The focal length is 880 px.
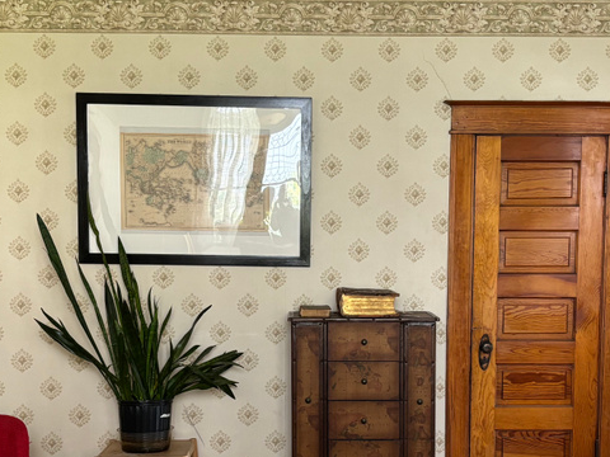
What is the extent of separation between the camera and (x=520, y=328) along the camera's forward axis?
16.1 feet

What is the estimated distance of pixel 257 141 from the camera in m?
4.89

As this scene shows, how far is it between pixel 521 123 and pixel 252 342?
1905 millimetres

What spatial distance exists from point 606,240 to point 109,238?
2.74 meters

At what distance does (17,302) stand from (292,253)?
154 centimetres

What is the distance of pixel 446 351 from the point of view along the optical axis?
4885 mm

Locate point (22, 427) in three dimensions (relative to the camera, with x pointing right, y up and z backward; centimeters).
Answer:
(-130, -92, -402)

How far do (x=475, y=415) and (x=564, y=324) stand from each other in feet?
2.35

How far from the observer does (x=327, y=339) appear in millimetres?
4471

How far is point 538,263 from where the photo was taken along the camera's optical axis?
4907 millimetres

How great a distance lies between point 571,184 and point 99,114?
8.55ft

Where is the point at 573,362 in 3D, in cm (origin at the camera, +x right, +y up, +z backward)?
(151, -75, -489)

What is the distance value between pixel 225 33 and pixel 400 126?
1075mm

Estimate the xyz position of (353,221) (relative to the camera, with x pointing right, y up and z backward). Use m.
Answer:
(0.27, 0.03, -4.92)

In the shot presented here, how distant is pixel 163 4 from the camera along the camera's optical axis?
4.92m

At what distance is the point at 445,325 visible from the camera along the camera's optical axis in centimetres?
488

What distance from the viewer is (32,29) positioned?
4911 mm

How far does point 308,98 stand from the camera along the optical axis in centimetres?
491
